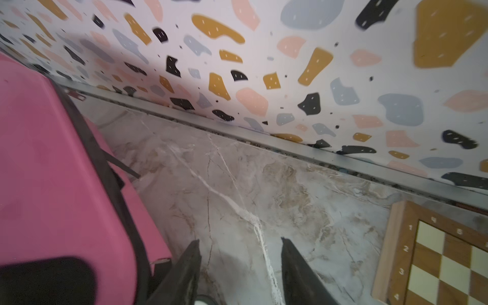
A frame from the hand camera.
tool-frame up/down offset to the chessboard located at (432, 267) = down: 11 centimeters
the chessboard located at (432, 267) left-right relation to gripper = right
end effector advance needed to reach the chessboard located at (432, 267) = 6 centimeters
